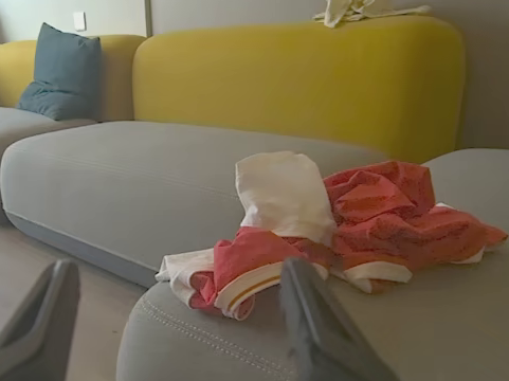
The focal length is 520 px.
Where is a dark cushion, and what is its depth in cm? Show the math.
Location: (62, 94)
Edge pixels: (56, 120), (79, 36)
Apparent size = √((79 − 56)² + (120 − 36)²) = 87 px
Physical size ≈ 30.3 cm
Distance = focal length × physical size / apparent size = 520 × 30.3 / 87 = 181.1 cm
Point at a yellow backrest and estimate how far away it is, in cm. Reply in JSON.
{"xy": [359, 82], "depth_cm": 127.3}
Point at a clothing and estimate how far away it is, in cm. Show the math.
Location: (401, 235)
Edge pixels: (395, 161), (427, 266)
Apparent size = √((427 − 395)² + (266 − 161)²) = 110 px
Physical size ≈ 12.4 cm
Distance = focal length × physical size / apparent size = 520 × 12.4 / 110 = 58.6 cm
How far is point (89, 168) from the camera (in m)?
1.279
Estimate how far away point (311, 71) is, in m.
1.352
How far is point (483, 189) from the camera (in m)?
0.832
